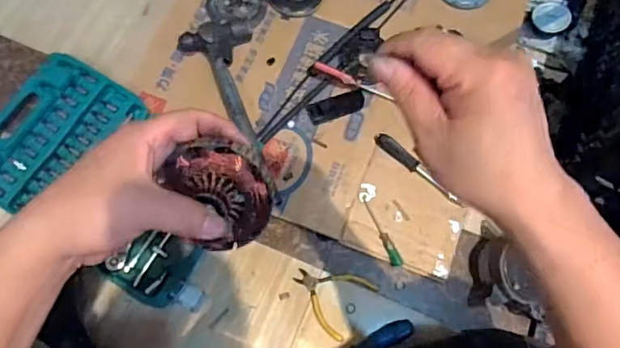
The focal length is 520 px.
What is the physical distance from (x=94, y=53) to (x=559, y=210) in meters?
0.835

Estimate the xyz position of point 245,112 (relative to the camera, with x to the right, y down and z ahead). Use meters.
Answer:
(-0.104, -0.099, 0.836)

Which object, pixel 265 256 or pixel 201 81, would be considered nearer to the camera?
pixel 265 256

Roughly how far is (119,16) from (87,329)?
546 millimetres

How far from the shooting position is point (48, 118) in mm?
820

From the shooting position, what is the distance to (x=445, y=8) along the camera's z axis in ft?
3.080

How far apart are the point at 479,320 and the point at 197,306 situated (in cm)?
42.6

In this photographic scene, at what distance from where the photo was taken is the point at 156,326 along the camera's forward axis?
0.741 metres

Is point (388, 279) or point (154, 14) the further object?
point (154, 14)

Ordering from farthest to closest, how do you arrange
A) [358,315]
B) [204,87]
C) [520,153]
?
[204,87], [358,315], [520,153]

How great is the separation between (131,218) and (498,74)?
0.694ft

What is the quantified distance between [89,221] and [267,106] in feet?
1.905

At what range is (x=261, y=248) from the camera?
2.582 ft

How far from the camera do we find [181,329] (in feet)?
2.447

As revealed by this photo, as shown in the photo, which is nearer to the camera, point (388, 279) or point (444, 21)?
point (388, 279)

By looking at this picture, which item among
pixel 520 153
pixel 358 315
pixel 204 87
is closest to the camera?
pixel 520 153

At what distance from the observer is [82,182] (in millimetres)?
307

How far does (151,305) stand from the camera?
2.447 feet

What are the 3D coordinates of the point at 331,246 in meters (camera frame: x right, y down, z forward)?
(0.033, 0.113, 0.805)

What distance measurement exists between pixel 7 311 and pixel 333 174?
1.901 feet

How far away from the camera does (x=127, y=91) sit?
844mm

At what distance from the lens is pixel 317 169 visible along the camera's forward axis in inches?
32.76

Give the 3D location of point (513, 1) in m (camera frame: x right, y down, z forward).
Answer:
(0.378, -0.321, 0.957)
